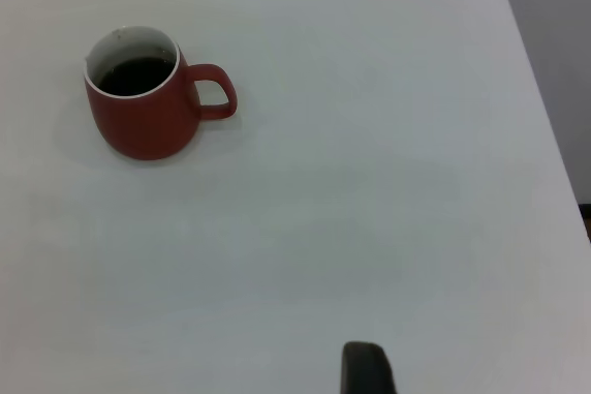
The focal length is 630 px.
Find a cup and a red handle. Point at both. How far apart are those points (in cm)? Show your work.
Cup: pixel (149, 125), depth: about 52.8 cm
Red handle: pixel (196, 72), depth: about 54.0 cm
Difference in the image plane: about 6.1 cm
Depth difference = 54.0 - 52.8 = 1.2 cm
Distance = sqrt(difference in the image plane^2 + depth difference^2) = sqrt(6.1^2 + 1.2^2) = 6.2 cm
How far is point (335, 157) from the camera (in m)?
0.58
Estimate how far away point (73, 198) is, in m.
0.56
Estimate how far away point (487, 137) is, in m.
0.59
